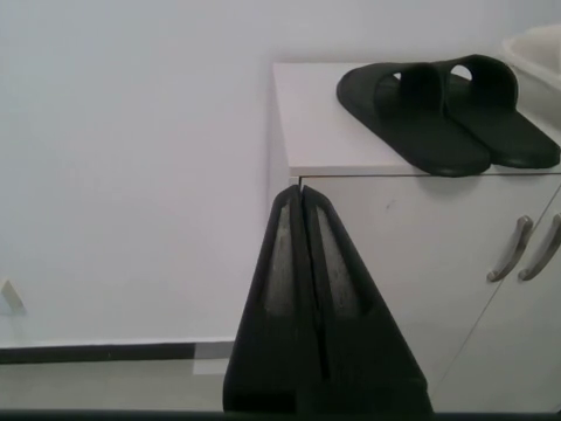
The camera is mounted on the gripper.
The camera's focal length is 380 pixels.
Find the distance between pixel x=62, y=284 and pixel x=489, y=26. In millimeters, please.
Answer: 964 mm
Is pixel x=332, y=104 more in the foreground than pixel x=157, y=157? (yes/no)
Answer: yes
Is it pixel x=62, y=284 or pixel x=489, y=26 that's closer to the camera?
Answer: pixel x=489, y=26
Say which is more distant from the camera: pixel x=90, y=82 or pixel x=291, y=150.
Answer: pixel x=90, y=82
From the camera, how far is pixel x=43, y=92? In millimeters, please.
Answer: 576 mm
